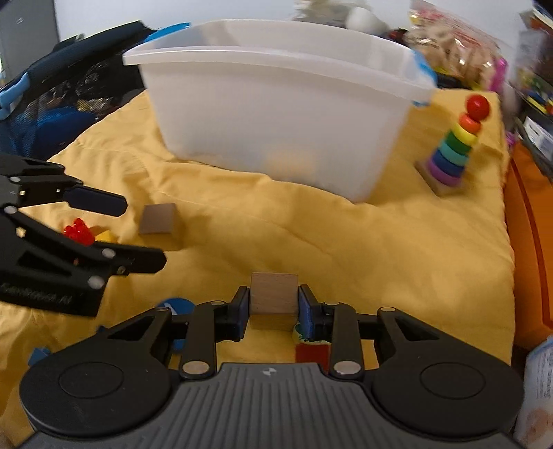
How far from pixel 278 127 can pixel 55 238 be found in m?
0.173

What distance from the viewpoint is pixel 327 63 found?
0.418 ft

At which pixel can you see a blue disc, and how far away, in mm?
(176, 306), 160 mm

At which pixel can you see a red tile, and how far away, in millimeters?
(311, 352), 147 millimeters

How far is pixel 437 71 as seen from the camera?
0.347 meters

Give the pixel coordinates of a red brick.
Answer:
(78, 231)

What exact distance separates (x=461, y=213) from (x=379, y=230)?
0.401 ft

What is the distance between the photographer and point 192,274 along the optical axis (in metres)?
0.186

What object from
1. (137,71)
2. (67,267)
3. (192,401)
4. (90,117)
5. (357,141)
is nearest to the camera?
(192,401)

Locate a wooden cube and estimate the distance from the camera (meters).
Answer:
[274,294], 0.130 meters

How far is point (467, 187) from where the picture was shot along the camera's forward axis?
0.260 metres

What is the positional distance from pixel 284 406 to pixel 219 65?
200 mm

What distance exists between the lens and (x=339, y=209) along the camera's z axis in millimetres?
221

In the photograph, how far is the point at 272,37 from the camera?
0.257 metres

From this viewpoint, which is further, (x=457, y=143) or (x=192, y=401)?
(x=457, y=143)

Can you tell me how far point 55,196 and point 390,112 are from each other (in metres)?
0.233

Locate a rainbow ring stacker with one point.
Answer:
(453, 152)

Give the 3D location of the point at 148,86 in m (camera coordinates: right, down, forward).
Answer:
(-0.123, -0.142, 0.199)

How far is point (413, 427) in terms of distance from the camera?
3.5 centimetres

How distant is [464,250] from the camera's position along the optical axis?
0.197 meters

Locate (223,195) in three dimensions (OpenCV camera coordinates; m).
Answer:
(-0.046, -0.033, 0.229)

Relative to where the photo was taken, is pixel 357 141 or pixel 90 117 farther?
pixel 90 117
